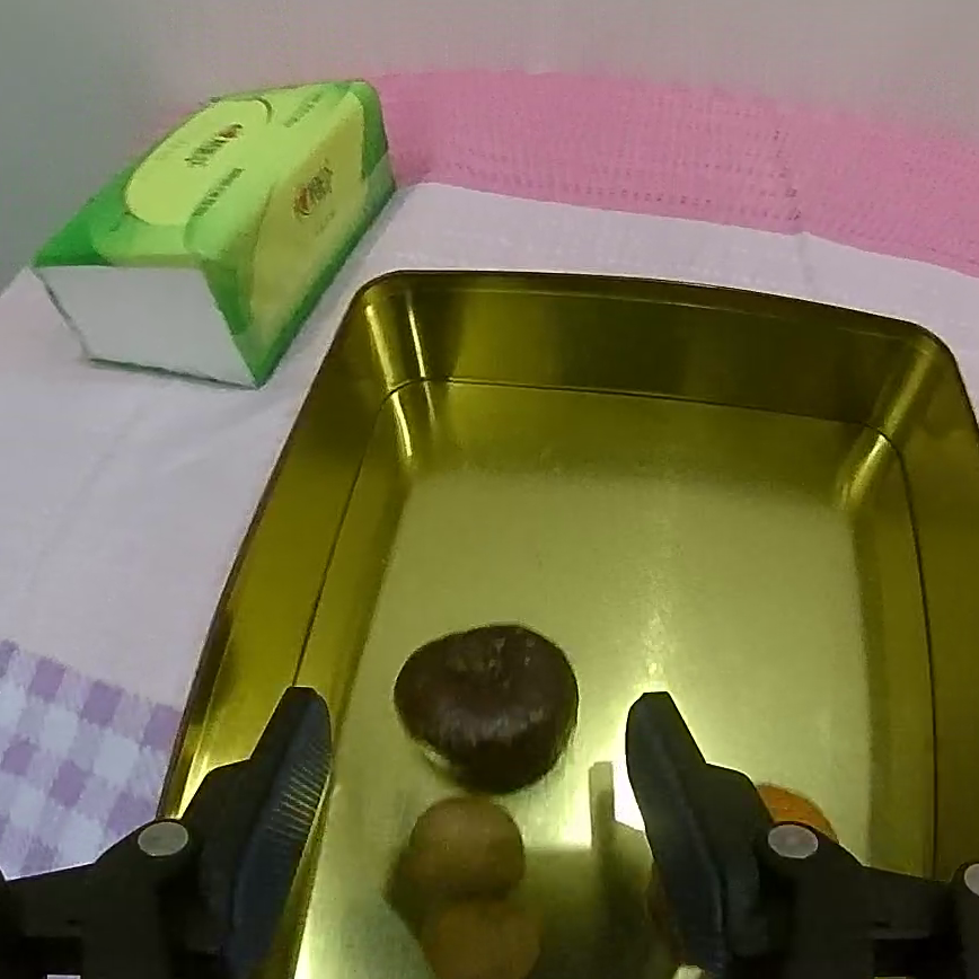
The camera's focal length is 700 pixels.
Operator: Suppose the green tissue pack got nudged directly toward the dark brown fruit located at (486, 695). Would it move to the left or right in the image? Answer in JSON.
Robot: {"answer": "right"}
Operator: If you rescaled a life-size picture of the green tissue pack to the real size of the dark brown fruit located at (486, 695), would it get bigger? Answer in JSON.
Robot: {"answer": "no"}
Operator: If the dark brown fruit located at (486, 695) were shoved sideways into the green tissue pack, which side of the dark brown fruit located at (486, 695) would take the hit, left or right, as the camera sees it? Answer in JSON.
Robot: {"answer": "left"}
Operator: If paint floods the photo upward from the bottom, does the green tissue pack stay clear of it longer than the dark brown fruit located at (486, 695)? Answer in JSON.
Robot: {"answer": "yes"}
Operator: Which would be harder to squeeze onto a nearly full shelf, the green tissue pack or the dark brown fruit located at (486, 695)? Answer in JSON.
Robot: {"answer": "the green tissue pack"}
Operator: In a Cartesian frame with y pointing up over the image, would subtracting the y of the green tissue pack from the y of the dark brown fruit located at (486, 695) give a positive or negative number? Answer in JSON.
Robot: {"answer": "negative"}
